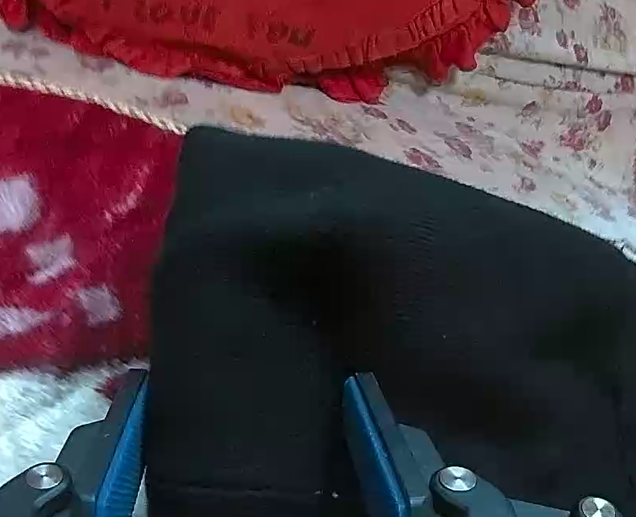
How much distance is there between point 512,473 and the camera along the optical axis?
13.2cm

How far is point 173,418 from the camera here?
0.100 metres

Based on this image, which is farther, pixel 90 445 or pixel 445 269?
pixel 445 269

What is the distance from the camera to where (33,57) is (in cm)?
26.5

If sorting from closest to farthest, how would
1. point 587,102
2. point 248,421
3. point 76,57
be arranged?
point 248,421, point 76,57, point 587,102

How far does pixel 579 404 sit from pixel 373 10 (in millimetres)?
252

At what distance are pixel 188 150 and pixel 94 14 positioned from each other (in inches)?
8.09

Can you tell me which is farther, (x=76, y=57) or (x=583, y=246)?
(x=76, y=57)

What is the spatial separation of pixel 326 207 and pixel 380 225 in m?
0.014

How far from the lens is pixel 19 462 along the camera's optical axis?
11.9 centimetres

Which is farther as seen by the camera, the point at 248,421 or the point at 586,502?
the point at 248,421

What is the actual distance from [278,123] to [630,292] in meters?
0.214

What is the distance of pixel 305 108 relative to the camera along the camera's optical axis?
316mm

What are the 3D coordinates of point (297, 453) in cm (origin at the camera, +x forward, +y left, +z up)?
(10.3, 0.4, -4.3)

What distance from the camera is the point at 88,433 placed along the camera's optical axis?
0.280 ft

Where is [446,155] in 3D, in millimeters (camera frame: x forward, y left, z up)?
(340, -93, 73)

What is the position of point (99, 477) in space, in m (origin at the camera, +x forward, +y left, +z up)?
(0.073, 0.037, -0.038)

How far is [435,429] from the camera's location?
127 mm

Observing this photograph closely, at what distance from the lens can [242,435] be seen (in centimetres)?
10.0

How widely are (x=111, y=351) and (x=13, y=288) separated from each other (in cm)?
4.1

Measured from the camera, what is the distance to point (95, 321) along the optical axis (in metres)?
0.150

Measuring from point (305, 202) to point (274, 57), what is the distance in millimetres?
213

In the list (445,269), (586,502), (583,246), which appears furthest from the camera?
(583,246)
